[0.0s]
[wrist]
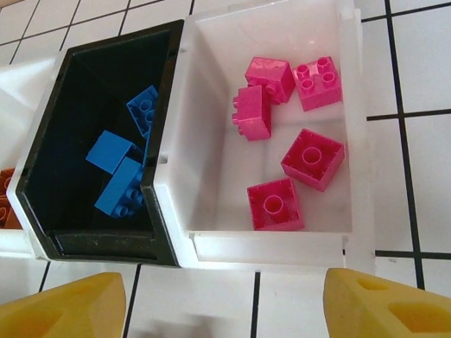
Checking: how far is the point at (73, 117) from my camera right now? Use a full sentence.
The distance from the camera to the point at (73, 117) is 29.2cm.
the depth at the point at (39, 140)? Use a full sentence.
The point at (39, 140) has a depth from the camera of 26.2cm.
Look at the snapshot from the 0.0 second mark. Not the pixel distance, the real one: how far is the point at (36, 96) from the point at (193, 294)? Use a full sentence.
The distance from the point at (36, 96) to the point at (193, 294) is 27.3cm.
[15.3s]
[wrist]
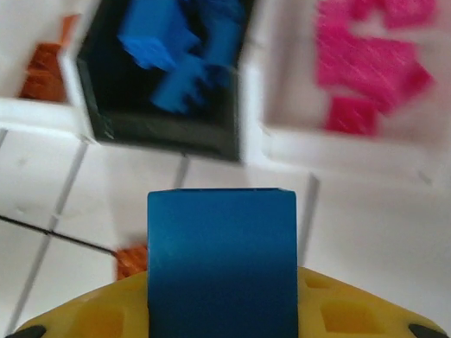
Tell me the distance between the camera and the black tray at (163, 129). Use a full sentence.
The estimated depth of the black tray at (163, 129) from the camera is 23.8cm.
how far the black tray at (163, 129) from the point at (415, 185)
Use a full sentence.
The distance from the black tray at (163, 129) to the point at (415, 185) is 16.1cm.
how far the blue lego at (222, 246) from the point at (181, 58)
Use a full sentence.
The estimated distance from the point at (181, 58) to the blue lego at (222, 246) is 22.0cm.
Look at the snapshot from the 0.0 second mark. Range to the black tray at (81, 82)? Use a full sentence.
The distance from the camera to the black tray at (81, 82) is 30.1cm.
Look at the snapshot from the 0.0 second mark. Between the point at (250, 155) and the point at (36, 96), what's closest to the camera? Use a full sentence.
The point at (250, 155) and the point at (36, 96) differ in depth, and the closer of them is the point at (250, 155).
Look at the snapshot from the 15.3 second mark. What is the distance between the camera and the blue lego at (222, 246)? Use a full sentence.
By my estimate, the blue lego at (222, 246) is 6.8cm from the camera.
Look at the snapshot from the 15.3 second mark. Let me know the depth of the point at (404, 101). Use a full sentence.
In camera coordinates, the point at (404, 101) has a depth of 22.3cm.
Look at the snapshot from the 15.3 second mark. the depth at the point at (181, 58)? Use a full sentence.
Measured from the camera, the point at (181, 58) is 26.0cm away.
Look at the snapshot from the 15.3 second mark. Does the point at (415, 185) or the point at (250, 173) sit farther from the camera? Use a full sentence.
For the point at (415, 185) versus the point at (250, 173), the deeper object is the point at (250, 173).
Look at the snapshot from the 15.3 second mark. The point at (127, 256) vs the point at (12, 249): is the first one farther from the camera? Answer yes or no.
No.
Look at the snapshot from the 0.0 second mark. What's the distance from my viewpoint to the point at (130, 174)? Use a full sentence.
The point at (130, 174) sits 27.4cm from the camera.
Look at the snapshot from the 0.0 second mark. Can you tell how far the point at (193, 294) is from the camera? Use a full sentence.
The z-distance from the camera to the point at (193, 294) is 25.0cm.
